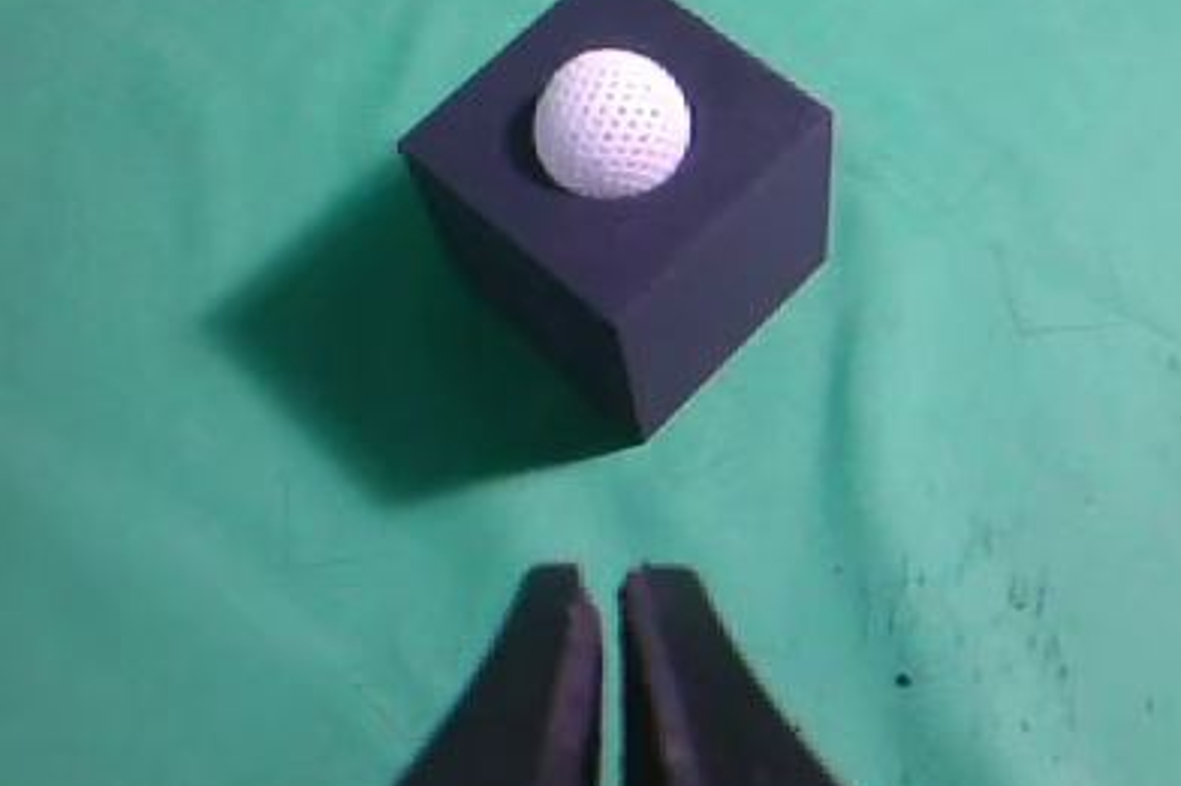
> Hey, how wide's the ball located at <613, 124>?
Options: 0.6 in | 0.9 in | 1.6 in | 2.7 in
1.6 in
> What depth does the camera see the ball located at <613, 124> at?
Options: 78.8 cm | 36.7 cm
36.7 cm
